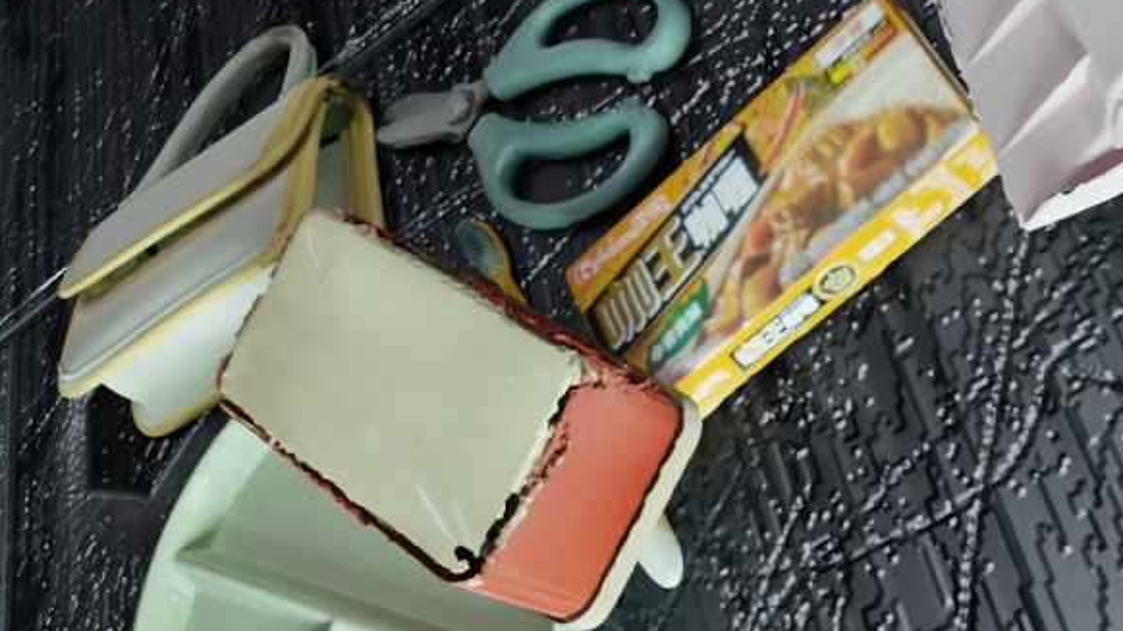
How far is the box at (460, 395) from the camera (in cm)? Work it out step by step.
Endpoints: (245, 321), (678, 573)
Real span ≈ 16.9 cm
Apparent span = √((678 - 245)² + (573 - 321)²) = 501 px
Focal length ≈ 1770 px
Distance from the camera = focal length · real span / apparent span = 1770 · 16.9 / 501 = 59.7 cm
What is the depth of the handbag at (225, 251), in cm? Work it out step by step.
Endpoints: (349, 83), (65, 396)
Real span ≈ 19.4 cm
Apparent span = √((349 - 65)² + (396 - 83)²) = 423 px
Distance from the camera = focal length · real span / apparent span = 1770 · 19.4 / 423 = 81.2 cm
